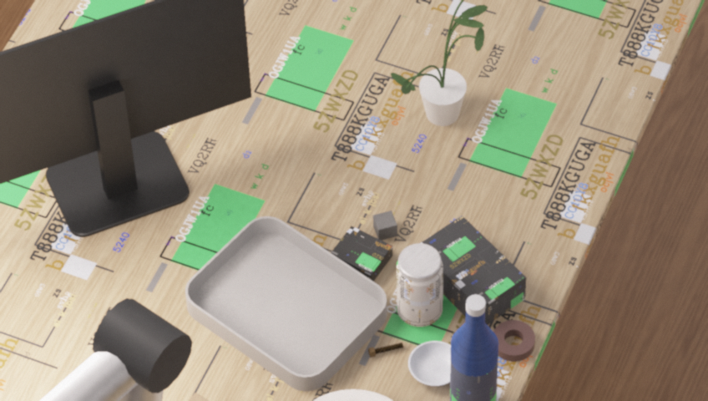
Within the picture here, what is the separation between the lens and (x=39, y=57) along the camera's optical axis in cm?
438.1

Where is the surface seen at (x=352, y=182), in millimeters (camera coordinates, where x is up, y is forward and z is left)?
(31, 4717, 2)

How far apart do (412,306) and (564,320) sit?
98.4cm

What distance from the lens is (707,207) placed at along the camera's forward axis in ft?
18.265

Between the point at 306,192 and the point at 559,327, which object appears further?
the point at 559,327

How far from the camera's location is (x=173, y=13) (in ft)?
14.552

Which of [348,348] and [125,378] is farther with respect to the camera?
[348,348]

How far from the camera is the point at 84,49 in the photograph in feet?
14.477

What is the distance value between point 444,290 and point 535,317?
0.522 ft

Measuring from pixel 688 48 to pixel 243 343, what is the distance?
1715mm

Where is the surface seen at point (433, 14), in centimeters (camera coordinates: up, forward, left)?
(33.9, 494.4, -14.6)

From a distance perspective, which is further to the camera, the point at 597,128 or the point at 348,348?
the point at 597,128

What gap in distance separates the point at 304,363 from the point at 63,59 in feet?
2.095

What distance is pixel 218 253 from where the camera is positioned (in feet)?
15.019

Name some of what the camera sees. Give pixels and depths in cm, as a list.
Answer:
- bowl (431, 362): 448.3 cm
- monitor (118, 104): 451.0 cm

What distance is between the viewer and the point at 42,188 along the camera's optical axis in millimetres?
4723

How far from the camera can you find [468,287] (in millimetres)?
4498

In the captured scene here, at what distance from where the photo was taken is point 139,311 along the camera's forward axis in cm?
396.3
